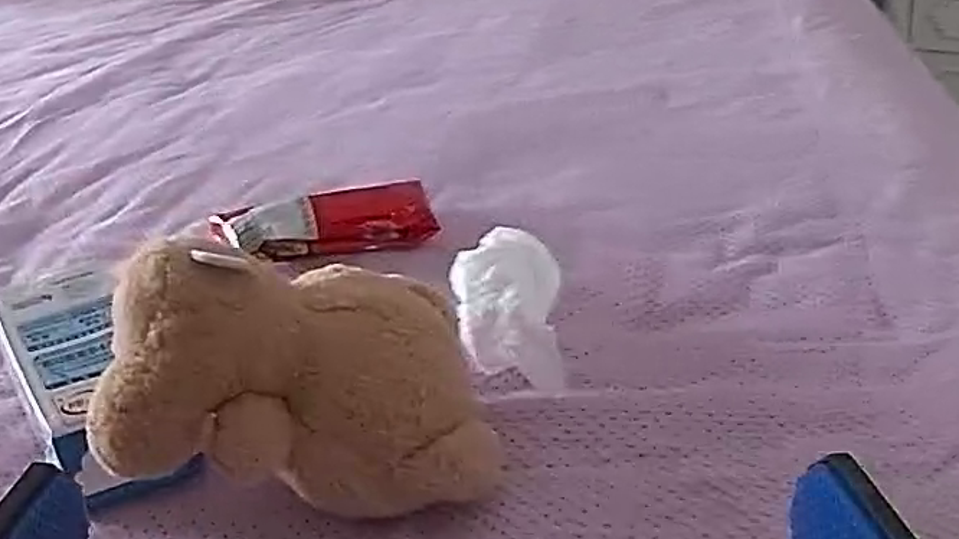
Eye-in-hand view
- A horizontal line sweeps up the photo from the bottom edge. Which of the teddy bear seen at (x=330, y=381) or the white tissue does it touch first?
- the teddy bear
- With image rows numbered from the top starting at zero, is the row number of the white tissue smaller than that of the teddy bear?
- yes
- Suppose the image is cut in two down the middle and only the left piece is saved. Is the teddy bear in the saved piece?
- yes
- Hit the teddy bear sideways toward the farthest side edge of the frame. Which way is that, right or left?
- right
